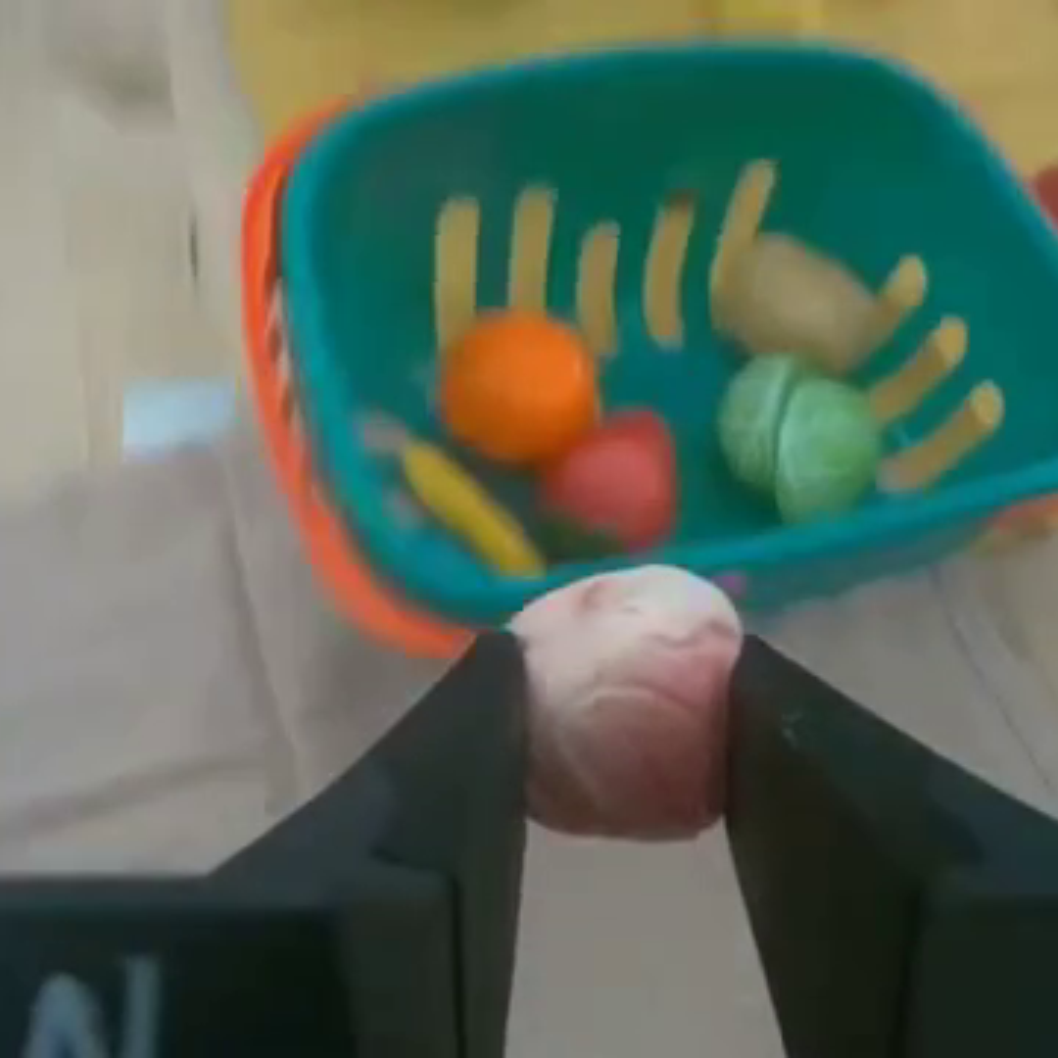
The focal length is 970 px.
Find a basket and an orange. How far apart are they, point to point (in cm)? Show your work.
Basket: at (636, 136), depth ≈ 29.9 cm
Orange: at (518, 365), depth ≈ 29.1 cm
Gap in the image plane ≈ 8.2 cm
Depth gap = 29.9 - 29.1 = 0.8 cm
Straight-line distance = sqrt(gap in the image plane^2 + depth gap^2) = sqrt(8.2^2 + 0.8^2) = 8.2 cm
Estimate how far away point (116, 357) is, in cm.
32.3
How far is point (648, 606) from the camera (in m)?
0.09
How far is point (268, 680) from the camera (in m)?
0.28
